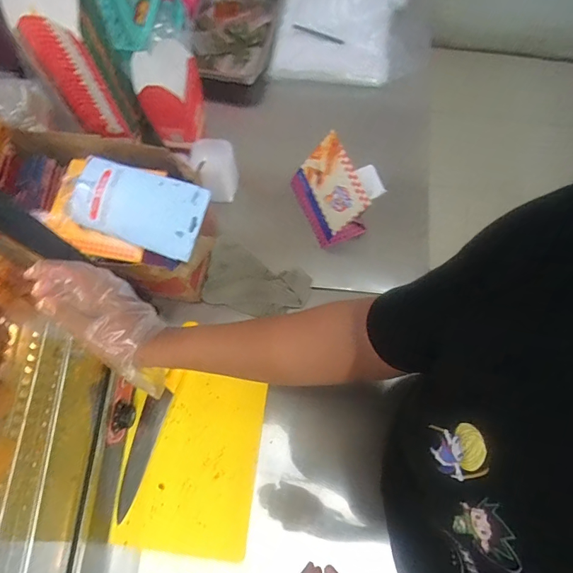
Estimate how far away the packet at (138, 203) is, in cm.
60.9
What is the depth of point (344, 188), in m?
0.756
